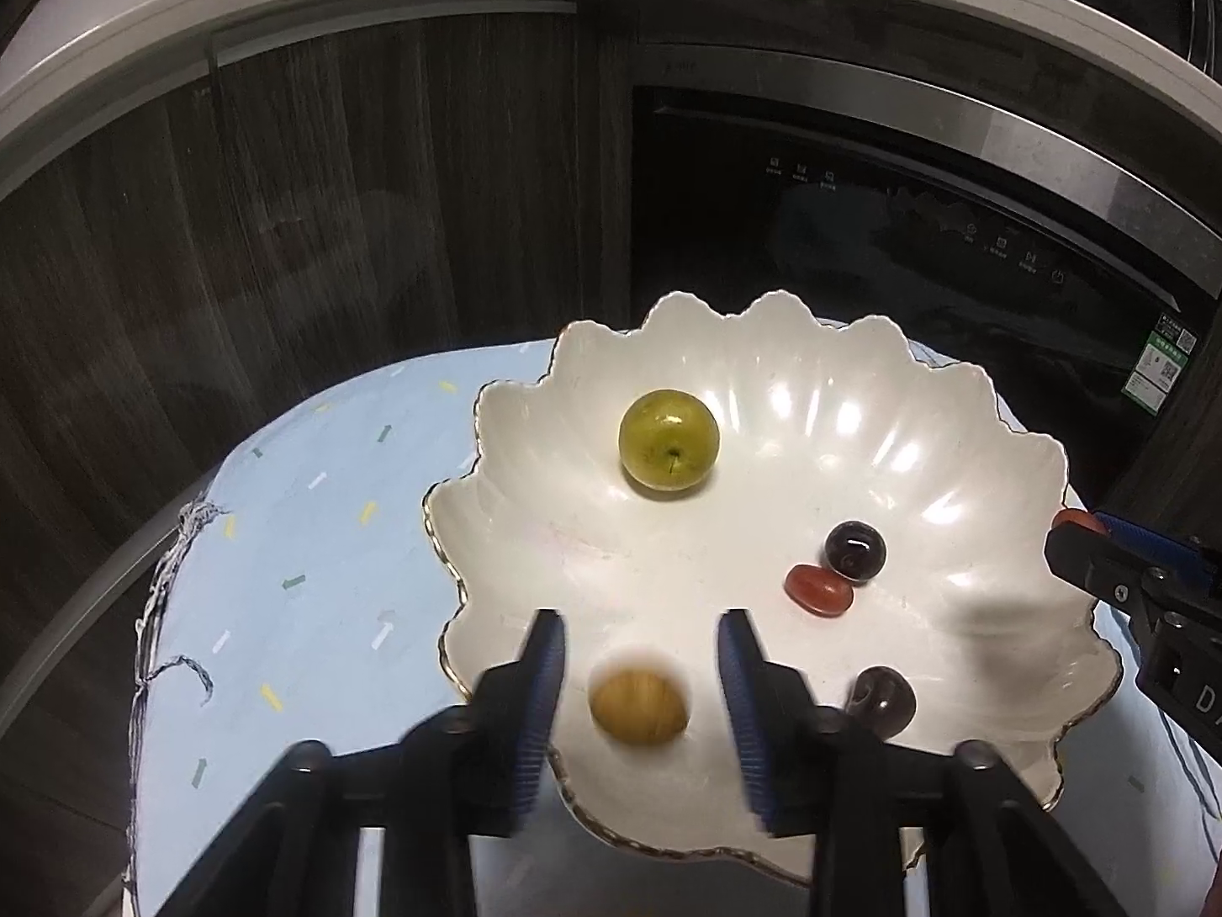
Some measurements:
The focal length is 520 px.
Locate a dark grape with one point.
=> x=854, y=549
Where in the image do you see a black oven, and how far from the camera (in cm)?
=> x=900, y=240, 37.2 centimetres
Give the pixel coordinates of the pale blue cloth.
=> x=311, y=559
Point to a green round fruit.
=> x=669, y=442
